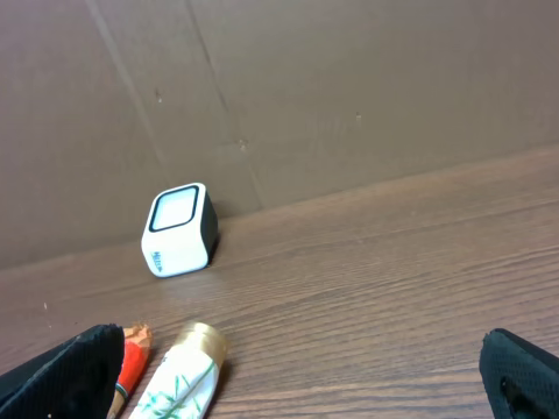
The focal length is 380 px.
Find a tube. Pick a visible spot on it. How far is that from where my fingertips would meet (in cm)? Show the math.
Where the fingertips would meet: at (300, 346), depth ≈ 9.5 cm
Tube: at (177, 396), depth ≈ 28.2 cm
Ahead = object depth − fingertip depth = 28.2 − 9.5 = 18.7 cm
Right of the fingertips ≈ -9.3 cm
Down from the fingertips ≈ 10.7 cm
Total distance = √(ahead² + right² + down²) = √(18.7² + (-9.3)² + 10.7²) = 23.5 cm
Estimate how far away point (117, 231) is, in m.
0.72
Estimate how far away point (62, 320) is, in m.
0.51
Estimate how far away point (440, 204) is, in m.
0.51
